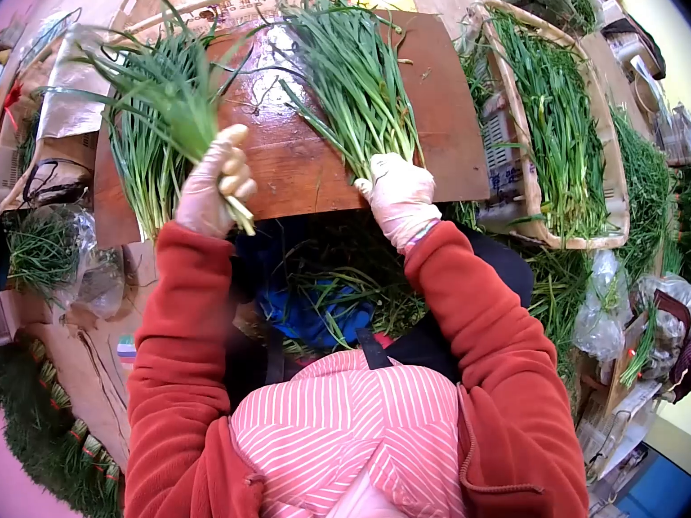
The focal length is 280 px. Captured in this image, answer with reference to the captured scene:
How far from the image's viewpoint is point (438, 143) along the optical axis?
41.2 cm

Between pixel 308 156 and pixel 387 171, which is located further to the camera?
pixel 308 156

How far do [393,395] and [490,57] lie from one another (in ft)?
2.293

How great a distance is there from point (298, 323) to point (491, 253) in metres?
0.475

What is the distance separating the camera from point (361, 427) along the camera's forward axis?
7.60 inches

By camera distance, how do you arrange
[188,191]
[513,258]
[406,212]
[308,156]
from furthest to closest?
[308,156] → [513,258] → [406,212] → [188,191]

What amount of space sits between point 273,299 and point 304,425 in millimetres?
469

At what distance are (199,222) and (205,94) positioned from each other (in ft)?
1.000

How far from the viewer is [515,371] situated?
22.3 cm

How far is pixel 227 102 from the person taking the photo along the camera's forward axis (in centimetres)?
38.6

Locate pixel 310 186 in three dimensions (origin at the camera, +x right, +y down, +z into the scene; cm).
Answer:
(-5.3, -11.0, 40.9)

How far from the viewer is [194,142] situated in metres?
0.244

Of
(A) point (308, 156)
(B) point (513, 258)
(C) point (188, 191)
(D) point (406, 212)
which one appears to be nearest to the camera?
(C) point (188, 191)

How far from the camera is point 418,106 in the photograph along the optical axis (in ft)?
1.322

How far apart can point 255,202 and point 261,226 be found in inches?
11.63

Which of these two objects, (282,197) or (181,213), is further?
(282,197)

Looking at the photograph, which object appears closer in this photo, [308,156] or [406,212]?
[406,212]

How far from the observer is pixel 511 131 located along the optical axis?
45.7 cm

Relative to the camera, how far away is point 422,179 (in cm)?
30.4

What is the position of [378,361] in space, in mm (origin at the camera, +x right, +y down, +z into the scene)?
(47, 143, 366)

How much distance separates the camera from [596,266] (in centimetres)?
78.5

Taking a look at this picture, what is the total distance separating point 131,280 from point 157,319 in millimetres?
732

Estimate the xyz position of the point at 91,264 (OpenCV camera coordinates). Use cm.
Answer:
(-76.8, 1.3, 56.8)
